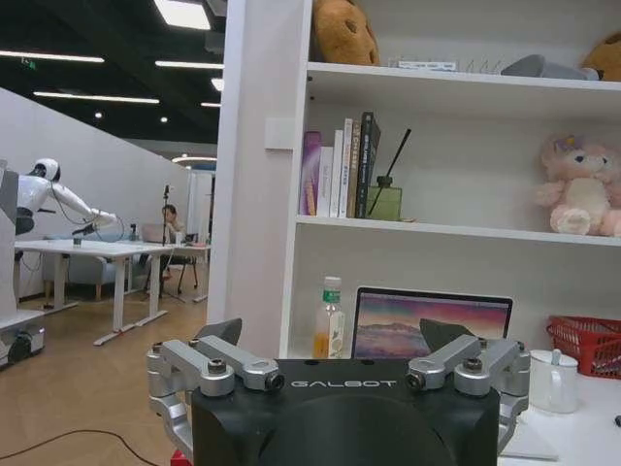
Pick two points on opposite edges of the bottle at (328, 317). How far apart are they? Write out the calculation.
Physical size ~ 6.0 cm
Opposite edges: (316, 317), (343, 319)
Size in pixels = sqrt((343 - 316)**2 + (319 - 317)**2) = 27 px
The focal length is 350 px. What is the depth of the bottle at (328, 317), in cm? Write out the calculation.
Distance from the camera = focal length * physical size / size in pixels = 350 * 6.0 / 27 = 77.8 cm
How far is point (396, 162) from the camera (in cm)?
96.1
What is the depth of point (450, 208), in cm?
95.6
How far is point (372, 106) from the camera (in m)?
0.940
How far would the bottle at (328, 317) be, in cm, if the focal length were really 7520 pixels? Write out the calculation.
Distance from the camera = focal length * physical size / size in pixels = 7520 * 6.0 / 27 = 1671.1 cm
